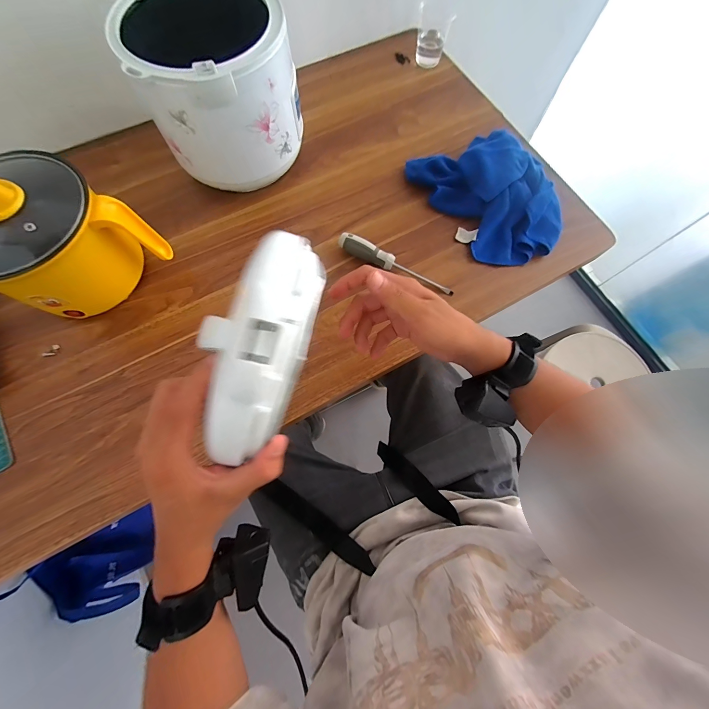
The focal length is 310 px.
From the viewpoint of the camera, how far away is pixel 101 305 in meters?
0.430

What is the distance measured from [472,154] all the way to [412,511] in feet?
1.830

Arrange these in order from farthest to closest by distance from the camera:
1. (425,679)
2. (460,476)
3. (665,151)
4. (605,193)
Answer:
(605,193), (665,151), (460,476), (425,679)

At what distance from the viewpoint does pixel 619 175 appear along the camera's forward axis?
3.862 feet

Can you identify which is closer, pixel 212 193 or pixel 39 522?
pixel 39 522

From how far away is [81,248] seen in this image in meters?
0.361

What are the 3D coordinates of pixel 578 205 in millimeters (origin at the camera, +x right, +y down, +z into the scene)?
(370, -246, 510)

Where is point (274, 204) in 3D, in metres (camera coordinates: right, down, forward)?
(-0.133, -0.250, 0.515)

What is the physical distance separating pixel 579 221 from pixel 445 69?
1.425 ft

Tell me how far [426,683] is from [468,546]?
0.411 feet

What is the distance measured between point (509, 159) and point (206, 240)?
47.8 cm

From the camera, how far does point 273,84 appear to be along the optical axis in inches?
15.40

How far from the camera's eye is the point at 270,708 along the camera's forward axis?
0.282 m

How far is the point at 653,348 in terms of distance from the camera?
119.0 cm

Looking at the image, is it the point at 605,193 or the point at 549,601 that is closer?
the point at 549,601

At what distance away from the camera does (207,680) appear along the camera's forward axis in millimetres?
266

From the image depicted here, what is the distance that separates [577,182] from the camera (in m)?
1.329

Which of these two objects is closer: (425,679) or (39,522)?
(425,679)

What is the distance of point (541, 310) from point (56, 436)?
1593mm

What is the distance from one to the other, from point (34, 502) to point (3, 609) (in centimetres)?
46.3

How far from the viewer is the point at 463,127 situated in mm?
557

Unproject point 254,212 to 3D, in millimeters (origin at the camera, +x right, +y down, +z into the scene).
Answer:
(-164, -234, 509)

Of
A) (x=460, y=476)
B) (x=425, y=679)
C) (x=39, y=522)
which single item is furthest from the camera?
(x=460, y=476)
